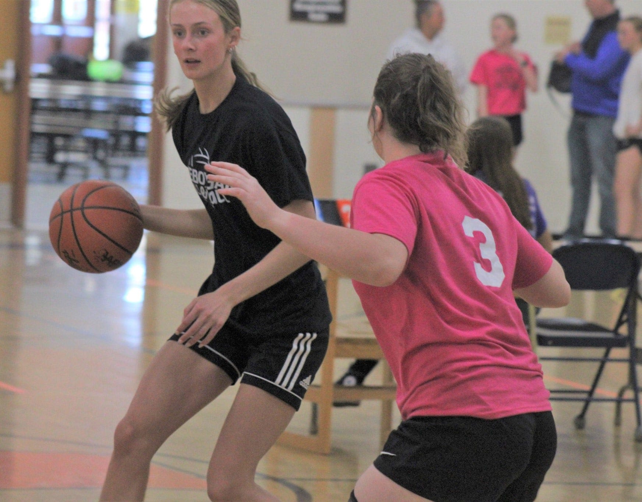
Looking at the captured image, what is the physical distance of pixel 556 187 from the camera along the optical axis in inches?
824

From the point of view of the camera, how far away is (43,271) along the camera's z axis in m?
15.4

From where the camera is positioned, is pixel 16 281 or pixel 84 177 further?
pixel 84 177

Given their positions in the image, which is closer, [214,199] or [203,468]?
[214,199]

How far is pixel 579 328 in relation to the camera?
29.5 feet

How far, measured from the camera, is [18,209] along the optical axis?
64.9ft

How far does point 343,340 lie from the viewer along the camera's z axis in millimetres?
7781

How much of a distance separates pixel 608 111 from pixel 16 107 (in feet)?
21.0

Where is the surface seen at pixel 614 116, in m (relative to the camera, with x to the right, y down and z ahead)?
(2.80, -1.28, 17.53)

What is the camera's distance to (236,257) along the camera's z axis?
4.86 m

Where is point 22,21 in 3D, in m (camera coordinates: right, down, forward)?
(-3.18, -2.44, 19.59)

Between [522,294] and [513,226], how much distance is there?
1.25ft

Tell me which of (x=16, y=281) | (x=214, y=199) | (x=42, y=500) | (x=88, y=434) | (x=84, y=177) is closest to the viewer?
(x=214, y=199)

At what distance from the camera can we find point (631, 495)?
7078mm

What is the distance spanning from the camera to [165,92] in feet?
17.8

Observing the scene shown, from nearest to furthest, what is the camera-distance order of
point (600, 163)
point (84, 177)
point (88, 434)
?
1. point (88, 434)
2. point (600, 163)
3. point (84, 177)

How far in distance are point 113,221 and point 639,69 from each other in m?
11.6

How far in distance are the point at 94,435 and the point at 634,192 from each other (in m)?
10.4

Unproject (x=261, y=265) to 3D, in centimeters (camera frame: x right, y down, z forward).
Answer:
(-14, 4, 441)

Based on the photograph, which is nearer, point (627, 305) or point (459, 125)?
point (459, 125)

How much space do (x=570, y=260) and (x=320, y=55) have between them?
12.0m

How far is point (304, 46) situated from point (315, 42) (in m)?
0.14

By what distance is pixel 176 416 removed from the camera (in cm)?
473
